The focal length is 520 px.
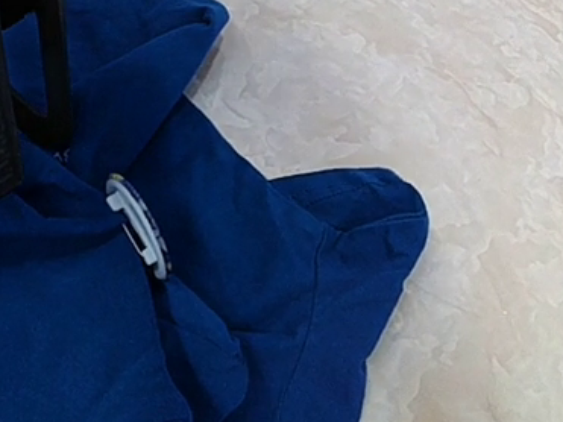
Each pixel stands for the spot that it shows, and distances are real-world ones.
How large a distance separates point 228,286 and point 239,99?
11.5 centimetres

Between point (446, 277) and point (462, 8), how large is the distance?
243 mm

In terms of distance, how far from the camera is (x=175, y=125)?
25.3 centimetres

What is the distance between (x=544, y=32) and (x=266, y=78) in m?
0.263

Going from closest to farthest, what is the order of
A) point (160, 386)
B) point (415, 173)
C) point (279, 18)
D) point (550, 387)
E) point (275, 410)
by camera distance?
point (160, 386) < point (275, 410) < point (550, 387) < point (415, 173) < point (279, 18)

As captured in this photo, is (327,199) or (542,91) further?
(542,91)

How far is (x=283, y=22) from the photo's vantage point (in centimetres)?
32.2

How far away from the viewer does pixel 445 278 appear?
24.2 centimetres

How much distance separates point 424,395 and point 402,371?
0.048 feet

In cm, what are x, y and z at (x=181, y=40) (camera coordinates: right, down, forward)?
(-5.0, -8.7, 25.1)

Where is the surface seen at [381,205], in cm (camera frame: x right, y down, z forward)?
(4.6, -0.2, 23.3)

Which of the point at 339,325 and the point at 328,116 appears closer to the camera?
the point at 339,325

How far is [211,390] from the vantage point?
0.164 metres

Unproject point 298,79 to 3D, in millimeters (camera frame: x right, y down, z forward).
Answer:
(10, -76, 294)

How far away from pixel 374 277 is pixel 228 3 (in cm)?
21.1

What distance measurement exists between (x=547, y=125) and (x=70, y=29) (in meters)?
0.316

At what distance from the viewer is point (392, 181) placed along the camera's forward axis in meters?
0.243

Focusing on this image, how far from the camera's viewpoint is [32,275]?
0.143 meters

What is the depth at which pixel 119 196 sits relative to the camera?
175mm

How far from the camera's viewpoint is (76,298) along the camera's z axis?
14.5 centimetres

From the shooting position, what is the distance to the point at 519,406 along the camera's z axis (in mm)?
214

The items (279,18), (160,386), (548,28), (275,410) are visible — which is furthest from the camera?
(548,28)

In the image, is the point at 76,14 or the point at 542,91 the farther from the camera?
the point at 542,91
